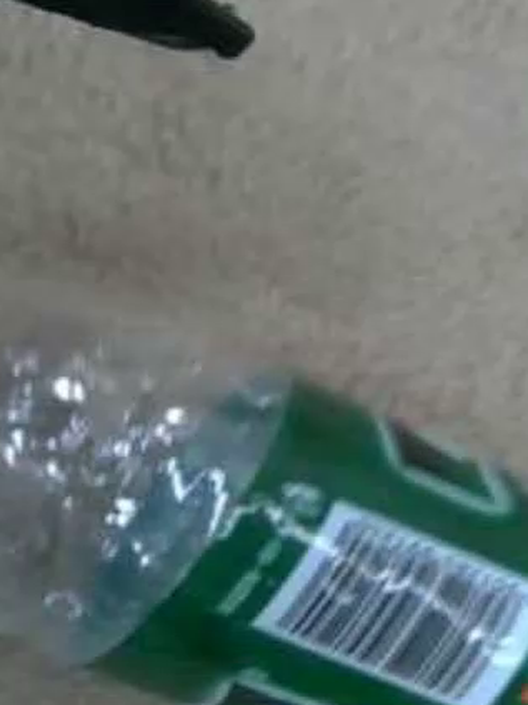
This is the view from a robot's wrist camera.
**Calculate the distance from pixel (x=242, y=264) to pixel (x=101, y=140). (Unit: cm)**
3.7 cm.

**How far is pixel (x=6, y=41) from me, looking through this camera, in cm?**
18.4 cm.

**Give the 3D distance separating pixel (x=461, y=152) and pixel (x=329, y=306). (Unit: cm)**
4.7 cm.

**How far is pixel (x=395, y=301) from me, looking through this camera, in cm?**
19.9 cm.

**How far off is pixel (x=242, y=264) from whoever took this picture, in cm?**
19.2 cm.

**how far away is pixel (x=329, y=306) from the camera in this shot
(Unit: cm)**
19.5 cm.

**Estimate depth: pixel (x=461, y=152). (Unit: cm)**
20.5 cm.

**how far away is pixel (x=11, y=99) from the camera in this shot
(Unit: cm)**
18.3 cm.

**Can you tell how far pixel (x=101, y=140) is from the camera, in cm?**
18.7 cm.

